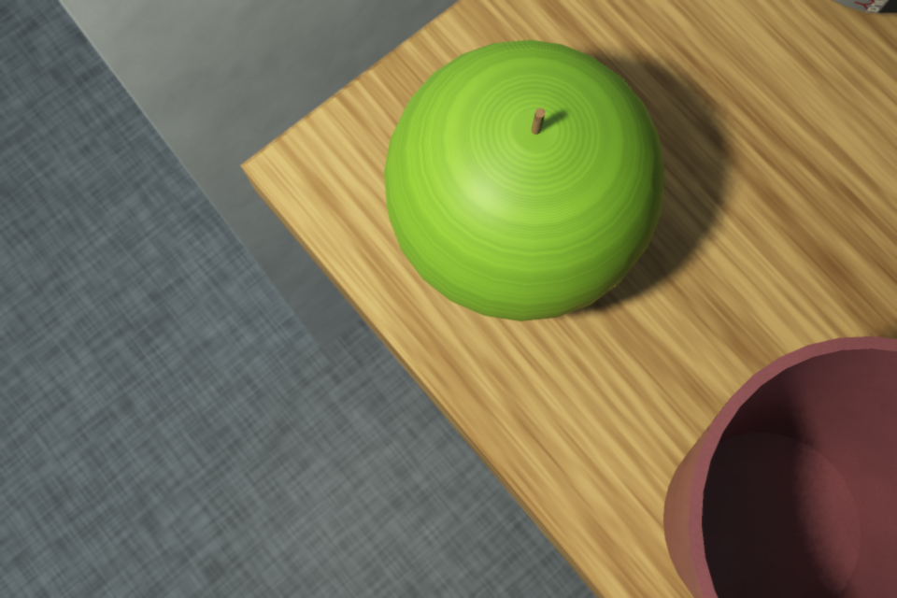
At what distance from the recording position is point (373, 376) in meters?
1.110

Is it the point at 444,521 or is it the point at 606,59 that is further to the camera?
the point at 444,521

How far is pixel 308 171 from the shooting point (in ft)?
0.993

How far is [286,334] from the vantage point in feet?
3.679

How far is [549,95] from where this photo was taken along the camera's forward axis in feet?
0.752

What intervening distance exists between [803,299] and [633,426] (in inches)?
2.83

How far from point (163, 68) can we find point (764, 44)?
275 millimetres

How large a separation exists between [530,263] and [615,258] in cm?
2.5

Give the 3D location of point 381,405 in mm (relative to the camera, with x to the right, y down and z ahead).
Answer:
(-83, 131, 1102)

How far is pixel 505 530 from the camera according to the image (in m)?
1.069

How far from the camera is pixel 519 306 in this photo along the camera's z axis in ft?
0.802

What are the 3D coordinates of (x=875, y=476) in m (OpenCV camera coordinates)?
(0.126, 0.053, 0.262)

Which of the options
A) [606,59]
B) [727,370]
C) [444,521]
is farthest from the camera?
[444,521]

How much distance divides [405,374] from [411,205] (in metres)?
0.881

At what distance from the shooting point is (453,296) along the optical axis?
9.93 inches

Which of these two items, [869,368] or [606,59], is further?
[606,59]

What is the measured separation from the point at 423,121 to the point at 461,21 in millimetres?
95

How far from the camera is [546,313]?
25.1cm

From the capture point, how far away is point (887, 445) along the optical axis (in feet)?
0.821

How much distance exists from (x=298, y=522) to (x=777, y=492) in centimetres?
86.7

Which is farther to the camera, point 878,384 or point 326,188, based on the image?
point 326,188

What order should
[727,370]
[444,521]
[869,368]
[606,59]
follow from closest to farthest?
1. [869,368]
2. [727,370]
3. [606,59]
4. [444,521]

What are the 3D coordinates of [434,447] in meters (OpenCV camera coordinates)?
(-0.018, 0.182, 1.091)
